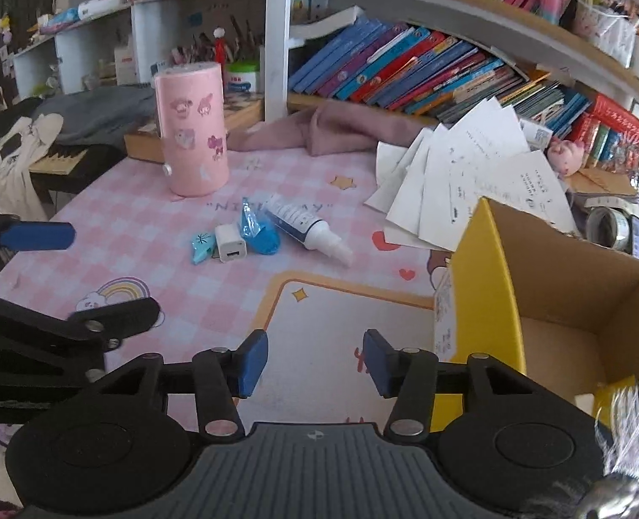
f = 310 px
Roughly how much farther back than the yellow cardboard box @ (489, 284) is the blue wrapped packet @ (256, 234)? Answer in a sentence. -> The depth offset of the blue wrapped packet @ (256, 234) relative to the yellow cardboard box @ (489, 284) is 12.9cm.
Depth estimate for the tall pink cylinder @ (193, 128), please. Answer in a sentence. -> The tall pink cylinder @ (193, 128) has a depth from the camera of 32.2cm.
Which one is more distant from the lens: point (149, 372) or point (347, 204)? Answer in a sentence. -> In this photo, of point (149, 372) and point (347, 204), the more distant one is point (347, 204).
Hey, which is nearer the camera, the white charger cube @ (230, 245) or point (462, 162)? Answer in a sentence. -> Of point (462, 162) and the white charger cube @ (230, 245), the one nearer the lens is the white charger cube @ (230, 245).
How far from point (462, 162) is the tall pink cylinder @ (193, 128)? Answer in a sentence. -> Between the tall pink cylinder @ (193, 128) and point (462, 162), the distance is 40.4cm.
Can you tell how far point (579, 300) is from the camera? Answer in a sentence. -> In camera coordinates, point (579, 300) has a depth of 24.6cm.
